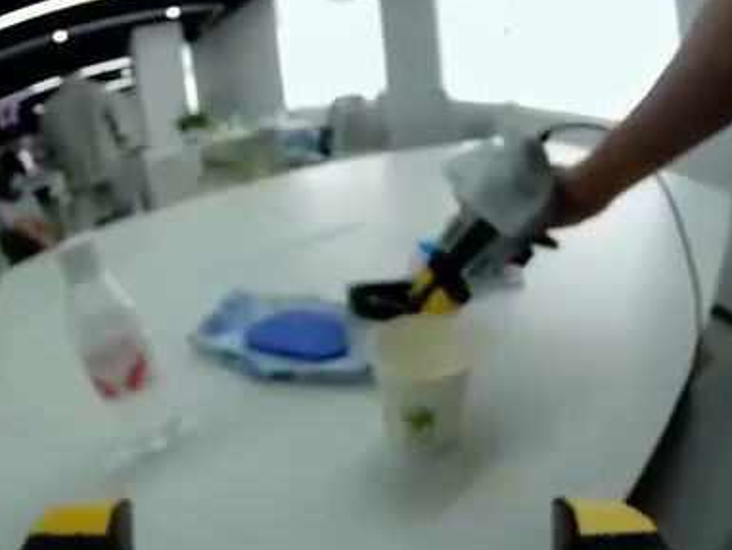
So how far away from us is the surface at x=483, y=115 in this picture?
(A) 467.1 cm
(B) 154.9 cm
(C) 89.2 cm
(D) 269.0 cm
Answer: (D)
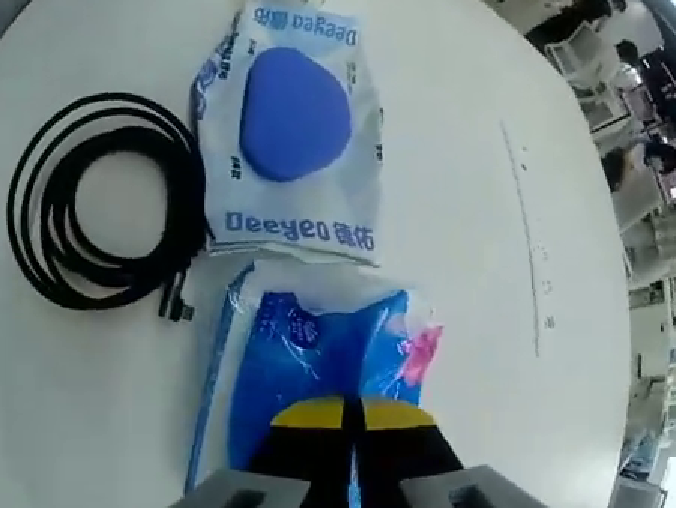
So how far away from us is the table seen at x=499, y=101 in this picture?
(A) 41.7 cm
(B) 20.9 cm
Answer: (A)
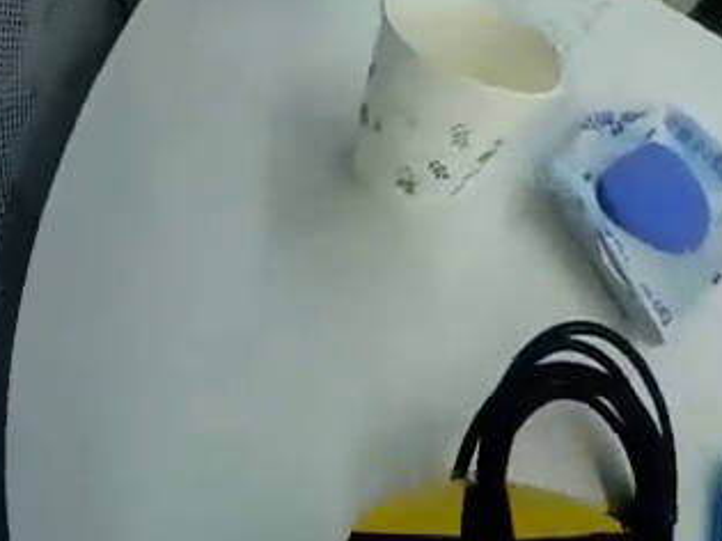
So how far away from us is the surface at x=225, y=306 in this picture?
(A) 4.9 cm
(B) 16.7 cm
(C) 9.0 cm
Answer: (B)
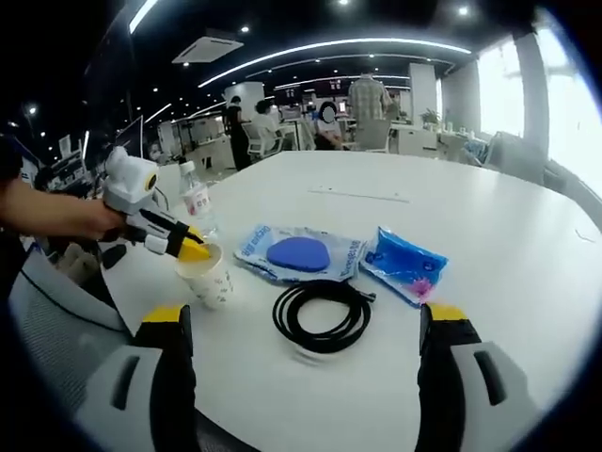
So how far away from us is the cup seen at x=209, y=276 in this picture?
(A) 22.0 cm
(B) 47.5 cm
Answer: (A)
